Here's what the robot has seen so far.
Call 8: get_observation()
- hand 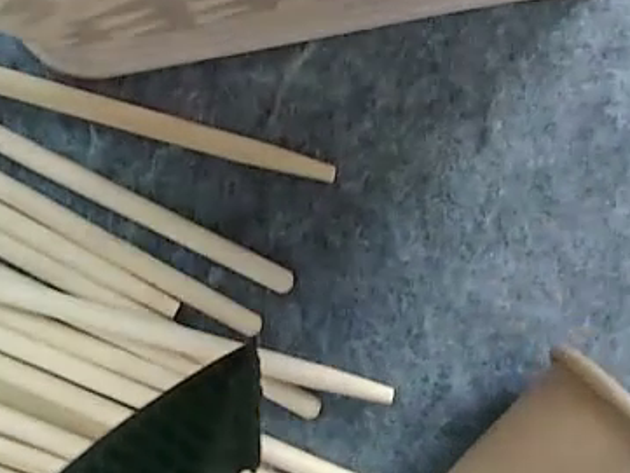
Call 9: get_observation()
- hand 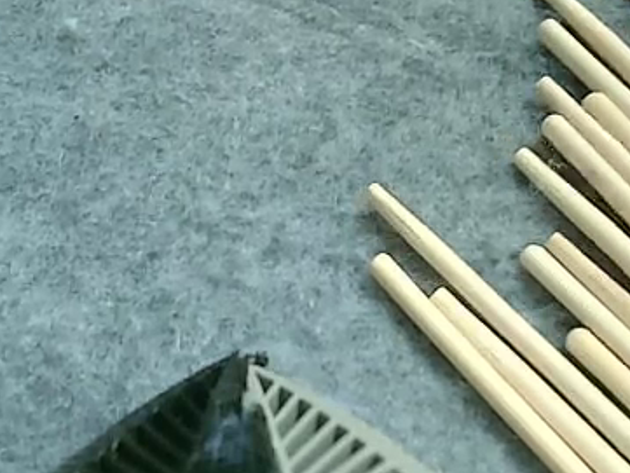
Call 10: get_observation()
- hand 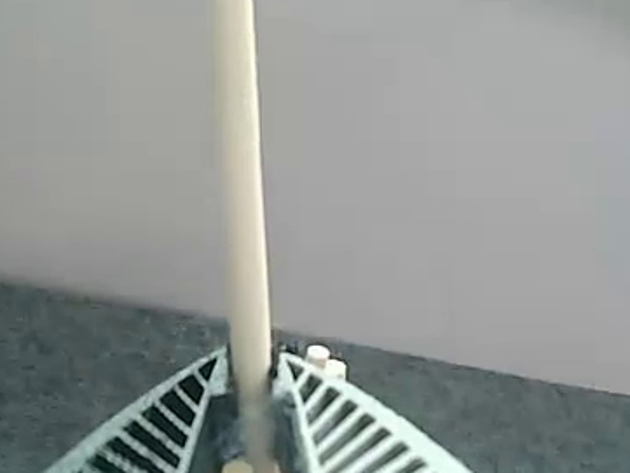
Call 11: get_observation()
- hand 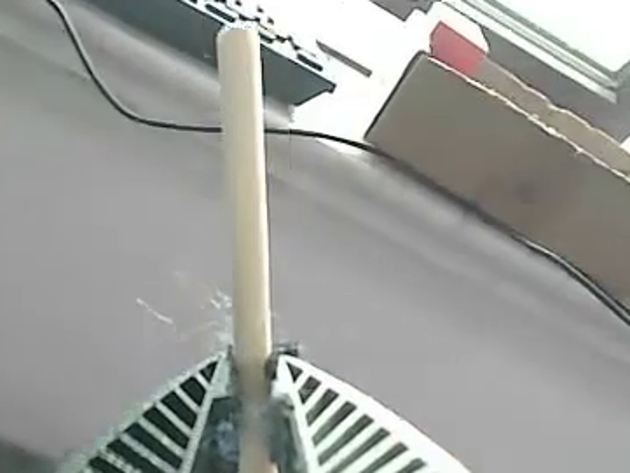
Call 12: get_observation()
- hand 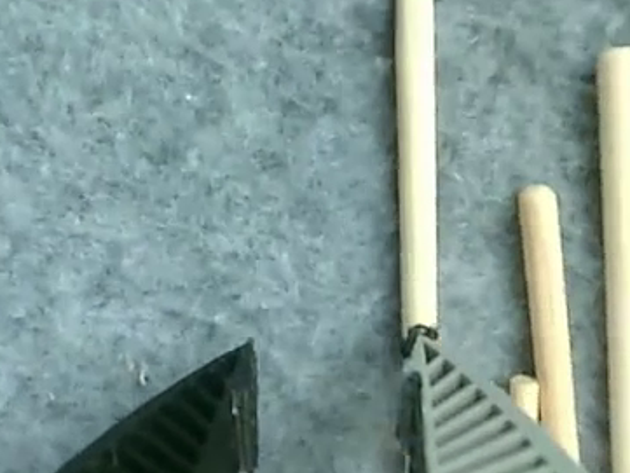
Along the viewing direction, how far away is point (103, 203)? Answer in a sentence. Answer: The range from the camera to point (103, 203) is 4.8 inches.
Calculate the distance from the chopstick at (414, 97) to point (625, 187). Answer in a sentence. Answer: The 3D distance between the chopstick at (414, 97) and point (625, 187) comes to 1.4 inches.
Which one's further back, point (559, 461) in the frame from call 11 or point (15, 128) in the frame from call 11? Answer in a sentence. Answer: Between point (559, 461) in the frame from call 11 and point (15, 128) in the frame from call 11, the object deeper in the scene is point (559, 461) in the frame from call 11.
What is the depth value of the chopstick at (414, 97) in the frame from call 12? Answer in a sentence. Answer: The chopstick at (414, 97) in the frame from call 12 is at a depth of 4.7 inches.
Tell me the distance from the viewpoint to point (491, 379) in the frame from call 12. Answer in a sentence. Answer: From where the picture was taken, point (491, 379) in the frame from call 12 is about 5.2 inches away.
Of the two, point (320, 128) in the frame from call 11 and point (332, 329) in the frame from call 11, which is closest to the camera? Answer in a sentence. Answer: Of point (320, 128) in the frame from call 11 and point (332, 329) in the frame from call 11, the one in front from the camera's view is point (320, 128) in the frame from call 11.
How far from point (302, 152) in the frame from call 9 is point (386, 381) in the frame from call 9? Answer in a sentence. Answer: The vector from point (386, 381) in the frame from call 9 to point (302, 152) in the frame from call 9 has a length of 2.3 inches.
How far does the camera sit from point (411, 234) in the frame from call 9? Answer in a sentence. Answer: Relative to the camera, point (411, 234) in the frame from call 9 sits at a depth of 6.8 inches.
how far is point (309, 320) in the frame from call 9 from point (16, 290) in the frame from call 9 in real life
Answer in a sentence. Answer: Point (309, 320) in the frame from call 9 lies at a distance from point (16, 290) in the frame from call 9 of about 2.6 inches.
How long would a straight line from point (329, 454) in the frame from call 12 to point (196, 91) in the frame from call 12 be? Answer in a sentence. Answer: The real-world distance between point (329, 454) in the frame from call 12 and point (196, 91) in the frame from call 12 is approximately 2.5 inches.
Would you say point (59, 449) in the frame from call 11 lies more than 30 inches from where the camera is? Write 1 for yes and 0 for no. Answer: 0
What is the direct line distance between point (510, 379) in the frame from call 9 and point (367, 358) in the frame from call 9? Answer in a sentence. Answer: The distance from point (510, 379) in the frame from call 9 to point (367, 358) in the frame from call 9 is 1.1 inches.
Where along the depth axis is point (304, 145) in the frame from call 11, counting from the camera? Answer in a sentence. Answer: The depth of point (304, 145) in the frame from call 11 is 15.0 inches.
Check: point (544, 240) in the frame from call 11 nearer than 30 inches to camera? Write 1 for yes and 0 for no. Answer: 1
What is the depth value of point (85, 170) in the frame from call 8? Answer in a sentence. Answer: The scene depth at point (85, 170) in the frame from call 8 is 6.8 inches.
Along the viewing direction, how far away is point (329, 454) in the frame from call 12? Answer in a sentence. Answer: Along the camera's viewing axis, point (329, 454) in the frame from call 12 is 5.2 inches out.
